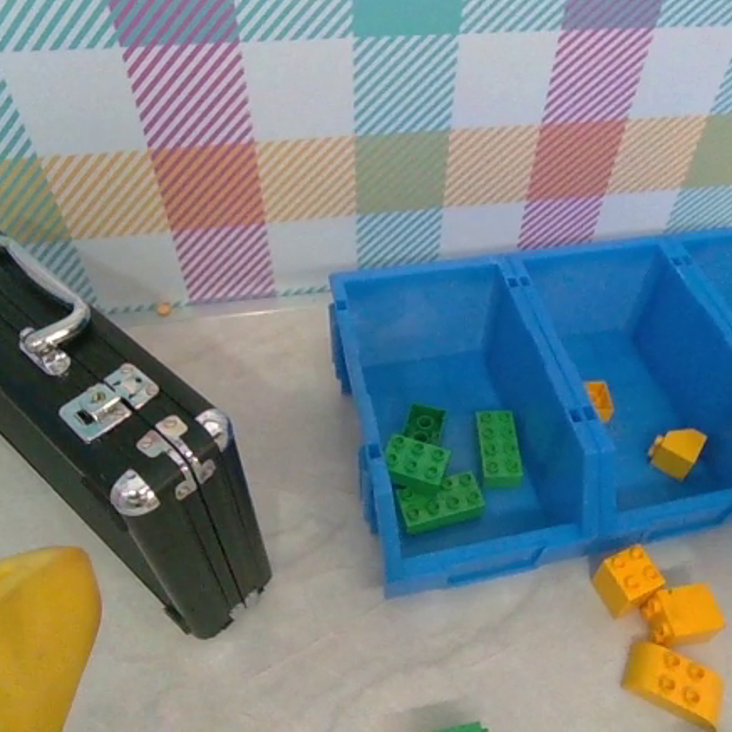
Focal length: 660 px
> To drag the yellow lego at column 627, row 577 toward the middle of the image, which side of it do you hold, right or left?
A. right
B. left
B
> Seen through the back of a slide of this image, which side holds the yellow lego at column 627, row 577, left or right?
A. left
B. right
A
